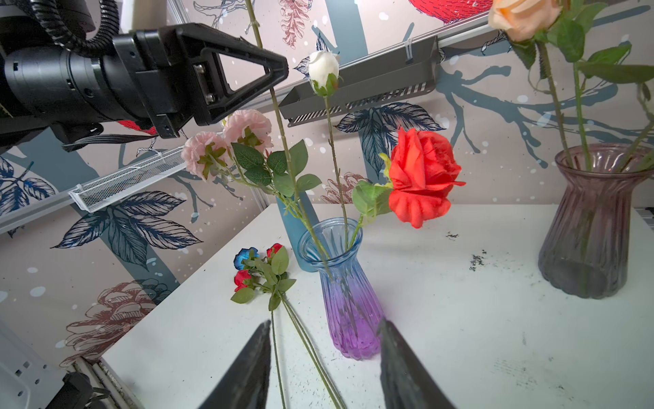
[request] Imagine showing someone this image flipped left-to-right; which object would they see farther right, the long green stem near column 541, row 46 or the red rose near column 423, row 173?
[reply] the red rose
[request] When passing the long green stem near column 541, row 46 over to the purple vase near column 355, row 314, does the object travel leftward in the photo?
[reply] yes
[request] A list sorted from nearest to farthest from the camera puts the purple vase near column 355, row 314 before the red rose near column 423, row 173. Is that order wrong or correct?
[reply] wrong
[request] For which would a laser rangefinder at the camera measure a longer light flight time: the red rose near column 423, row 173 or the purple vase near column 355, row 314?
[reply] the purple vase
